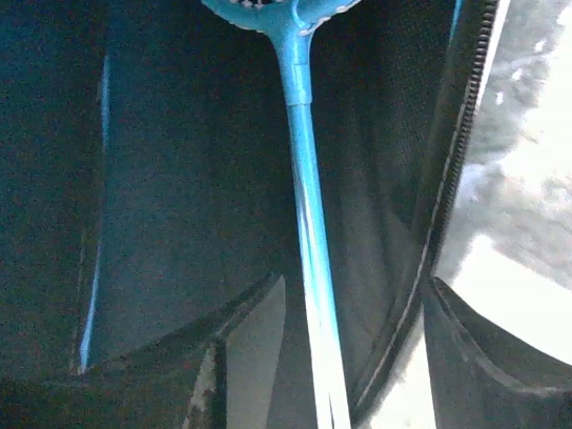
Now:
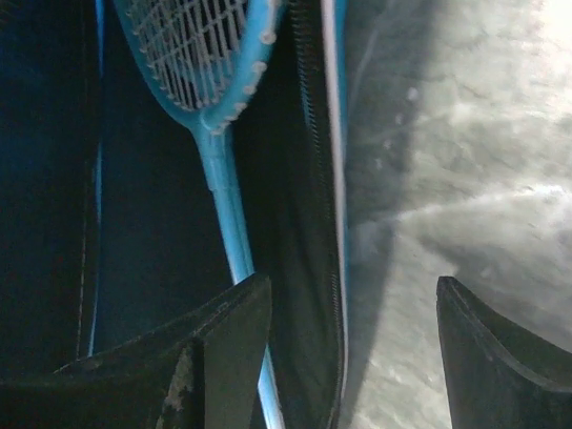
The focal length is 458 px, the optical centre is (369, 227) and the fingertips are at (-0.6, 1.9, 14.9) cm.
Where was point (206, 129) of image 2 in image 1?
[298, 26]
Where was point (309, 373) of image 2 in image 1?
[358, 319]
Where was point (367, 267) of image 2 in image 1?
[459, 215]
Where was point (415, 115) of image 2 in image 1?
[564, 41]
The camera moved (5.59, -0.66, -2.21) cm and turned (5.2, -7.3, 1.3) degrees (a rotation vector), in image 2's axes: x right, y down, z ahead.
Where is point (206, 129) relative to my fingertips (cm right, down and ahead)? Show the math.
Same point in image 1: (298, 26)
Lens distortion: small
Corrected for the turn = (298, 26) rotated by (-5.2, 7.3, -1.3) degrees = (354, 77)
Disparity in x = 354 - 206 = 148 px
Pixels from centre = 354 - 369 = -15 px
Depth = (focal length * move right - pixels from centre * move ahead) / disparity = (458 * 5.59 - (-15) * (-2.21)) / 148 = (2560.22 - 33.15) / 148 = 2527.07 / 148 = 17.1 cm
Right of the camera = (x - centre x) * depth / focal length = (206 - 369) * 17.1 / 458 = -6.1 cm
Down from the camera = (y - centre y) * depth / focal length = (129 - 227) * 17.1 / 458 = -3.7 cm
Offset = (right, down, depth) - fingertips = (-6.1, -3.7, 17.1) - (-0.6, 1.9, 14.9) = (-5.5, -5.6, 2.2) cm
If I closed now, would that point be between the fingertips? no
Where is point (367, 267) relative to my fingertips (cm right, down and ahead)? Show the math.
Same point in image 1: (459, 215)
Lens distortion: small
Corrected for the turn = (459, 215) rotated by (-5.2, 7.3, -1.3) degrees = (522, 254)
Disparity in x = 522 - 367 = 155 px
Pixels from centre = 522 - 369 = 153 px
Depth = (focal length * move right - pixels from centre * move ahead) / disparity = (458 * 5.59 - 153 * (-2.21)) / 155 = (2560.22 - (-338.13)) / 155 = 2898.35 / 155 = 18.7 cm
Right of the camera = (x - centre x) * depth / focal length = (367 - 369) * 18.7 / 458 = -0.1 cm
Down from the camera = (y - centre y) * depth / focal length = (267 - 227) * 18.7 / 458 = 1.6 cm
Offset = (right, down, depth) - fingertips = (-0.1, 1.6, 18.7) - (-0.6, 1.9, 14.9) = (0.5, -0.3, 3.8) cm
If I closed now, would that point be between the fingertips? no
